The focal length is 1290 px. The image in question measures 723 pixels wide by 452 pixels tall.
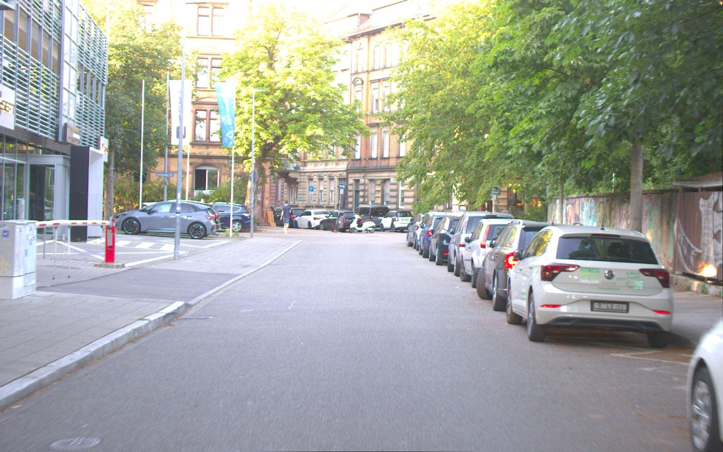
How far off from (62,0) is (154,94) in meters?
19.8

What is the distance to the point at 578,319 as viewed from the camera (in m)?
15.3

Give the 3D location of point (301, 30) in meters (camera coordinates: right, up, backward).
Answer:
(-3.35, 10.92, -74.39)

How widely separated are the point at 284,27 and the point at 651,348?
2506 inches

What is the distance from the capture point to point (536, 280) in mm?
16224

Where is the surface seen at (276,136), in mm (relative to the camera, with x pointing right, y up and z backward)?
(-4834, 4937, -75367)

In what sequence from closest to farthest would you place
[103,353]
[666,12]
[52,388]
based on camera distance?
[52,388], [103,353], [666,12]

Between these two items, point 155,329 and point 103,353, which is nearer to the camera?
point 103,353

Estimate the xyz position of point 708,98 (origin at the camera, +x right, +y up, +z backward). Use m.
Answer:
(4.28, 1.49, -15.79)

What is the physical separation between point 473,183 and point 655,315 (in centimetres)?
3506

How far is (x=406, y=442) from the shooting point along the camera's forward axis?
8306 millimetres

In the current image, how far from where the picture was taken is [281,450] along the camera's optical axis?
7921 millimetres

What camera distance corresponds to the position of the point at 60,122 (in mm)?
40638

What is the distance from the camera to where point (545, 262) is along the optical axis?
636 inches

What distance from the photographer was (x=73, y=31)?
140 ft

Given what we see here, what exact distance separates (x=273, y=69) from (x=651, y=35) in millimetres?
60860

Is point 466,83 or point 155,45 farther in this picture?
point 155,45

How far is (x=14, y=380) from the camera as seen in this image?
1041 cm

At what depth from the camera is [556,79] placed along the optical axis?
25703mm

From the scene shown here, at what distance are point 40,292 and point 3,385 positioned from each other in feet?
29.9

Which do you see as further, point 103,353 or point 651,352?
point 651,352

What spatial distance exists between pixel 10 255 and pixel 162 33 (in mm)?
58155

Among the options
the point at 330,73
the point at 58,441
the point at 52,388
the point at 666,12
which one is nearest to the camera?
the point at 58,441
